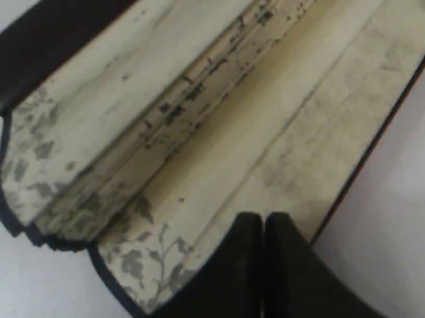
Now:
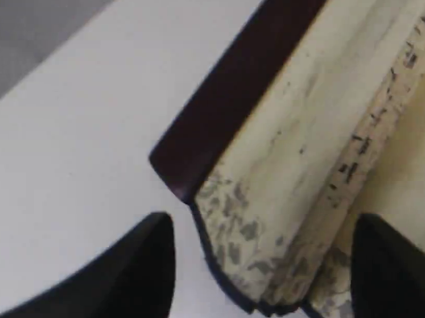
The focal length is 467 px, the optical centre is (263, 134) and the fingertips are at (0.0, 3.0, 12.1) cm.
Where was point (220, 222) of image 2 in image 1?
[24, 138]
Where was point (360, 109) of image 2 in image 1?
[197, 49]
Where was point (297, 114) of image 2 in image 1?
[140, 43]
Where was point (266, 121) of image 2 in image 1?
[110, 45]
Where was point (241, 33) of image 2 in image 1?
out of view
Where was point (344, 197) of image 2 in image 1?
[160, 141]
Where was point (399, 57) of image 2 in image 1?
[251, 8]
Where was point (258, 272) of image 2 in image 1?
[36, 194]
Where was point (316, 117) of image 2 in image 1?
[153, 48]
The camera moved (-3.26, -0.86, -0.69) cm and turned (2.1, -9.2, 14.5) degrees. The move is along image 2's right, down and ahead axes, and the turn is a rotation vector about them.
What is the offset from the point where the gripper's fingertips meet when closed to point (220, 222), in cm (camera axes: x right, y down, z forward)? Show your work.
Same point in image 1: (24, 138)
Lens distortion: small
Corrected for the turn = (24, 138) rotated by (-2.1, 9.2, -14.5) degrees = (121, 201)
Shift in x = 121 - 220 = -99 px
Pixels from centre = 121 - 263 = -142 px
Depth = (focal length * move right - pixels from centre * move ahead) / shift = (467 * (-3.26) - (-142) * (-0.69)) / (-99) = (-1522.42 - 97.98) / (-99) = -1620.4 / (-99) = 16.4 cm
Right of the camera = (x - centre x) * depth / focal length = (220 - 263) * 16.4 / 467 = -1.5 cm
Down from the camera = (y - centre y) * depth / focal length = (222 - 134) * 16.4 / 467 = 3.1 cm
Offset = (right, down, depth) - fingertips = (-1.5, 3.1, 16.4) - (0.0, 3.0, 12.1) = (-1.5, 0.1, 4.3) cm
Between the fingers? no
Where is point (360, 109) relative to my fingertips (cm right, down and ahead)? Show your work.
Same point in image 1: (197, 49)
Lens distortion: small
Corrected for the turn = (197, 49) rotated by (-2.1, 9.2, -14.5) degrees = (255, 77)
Shift in x = 255 - 360 = -105 px
Pixels from centre = 255 - 263 = -8 px
Depth = (focal length * move right - pixels from centre * move ahead) / shift = (467 * (-3.26) - (-8) * (-0.69)) / (-105) = (-1522.42 - 5.52) / (-105) = -1527.94 / (-105) = 14.6 cm
Right of the camera = (x - centre x) * depth / focal length = (360 - 263) * 14.6 / 467 = 3.0 cm
Down from the camera = (y - centre y) * depth / focal length = (109 - 134) * 14.6 / 467 = -0.8 cm
Offset = (right, down, depth) - fingertips = (3.0, -0.8, 14.6) - (0.0, 3.0, 12.1) = (3.0, -3.8, 2.5) cm
Between the fingers? no
